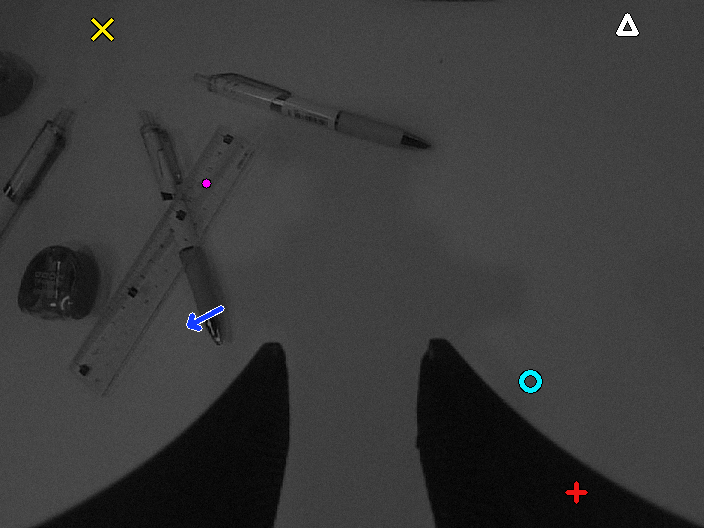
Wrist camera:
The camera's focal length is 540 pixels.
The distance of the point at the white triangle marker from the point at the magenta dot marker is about 25.4 cm.
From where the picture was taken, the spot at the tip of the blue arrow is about 29.6 cm away.
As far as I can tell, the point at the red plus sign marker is 6.6 cm from the camera.
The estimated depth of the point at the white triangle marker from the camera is 30.5 cm.
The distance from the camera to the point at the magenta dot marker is 31.3 cm.
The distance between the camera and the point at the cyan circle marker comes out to 26.5 cm.
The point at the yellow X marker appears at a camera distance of 35.4 cm.
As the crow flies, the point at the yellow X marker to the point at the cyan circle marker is 33.6 cm.
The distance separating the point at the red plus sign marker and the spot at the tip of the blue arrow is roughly 25.9 cm.
